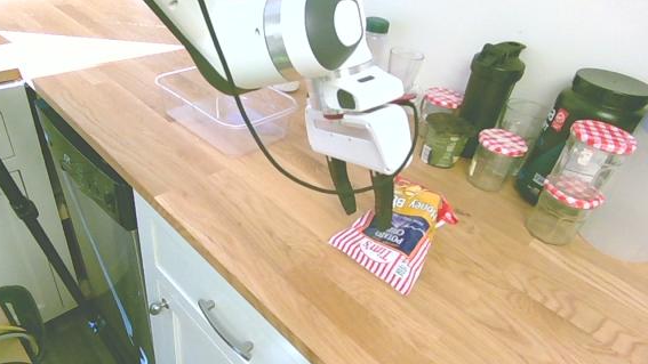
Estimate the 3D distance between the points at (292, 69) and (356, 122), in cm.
11.9
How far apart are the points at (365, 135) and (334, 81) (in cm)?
7.4
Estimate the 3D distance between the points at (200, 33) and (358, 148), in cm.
23.4
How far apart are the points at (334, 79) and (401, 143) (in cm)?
11.1
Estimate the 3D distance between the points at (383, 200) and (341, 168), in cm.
9.9
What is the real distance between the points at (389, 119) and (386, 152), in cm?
3.8
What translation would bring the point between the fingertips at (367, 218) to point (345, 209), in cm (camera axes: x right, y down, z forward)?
-2.7, -1.3, 3.0
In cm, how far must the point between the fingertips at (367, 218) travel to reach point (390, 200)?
6.9
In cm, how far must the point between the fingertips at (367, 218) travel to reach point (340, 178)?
7.1
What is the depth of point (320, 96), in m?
0.549
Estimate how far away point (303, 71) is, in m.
0.458
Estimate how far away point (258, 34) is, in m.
0.450
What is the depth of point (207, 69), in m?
0.490
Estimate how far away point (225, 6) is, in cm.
48.7
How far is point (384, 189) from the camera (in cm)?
57.3
